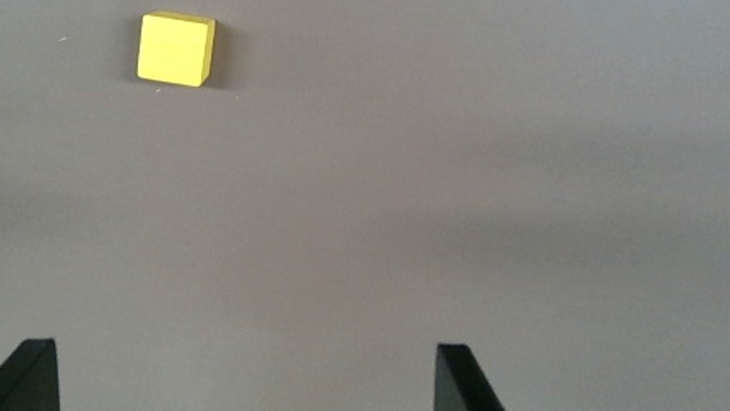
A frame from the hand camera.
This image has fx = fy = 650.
(1) would 500 millimeters of forward travel leave the gripper short of the yellow block
Answer in JSON.
Solution: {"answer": false}
(2) how far sideways is the yellow block from the tool tip
Use mm. Answer in JSON. Positive means right.
Solution: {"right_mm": -77}
(3) on the wrist cam picture how far up or down is the yellow block from where the fingers aim
Use mm. Answer in JSON. Count down as positive.
Solution: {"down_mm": -86}
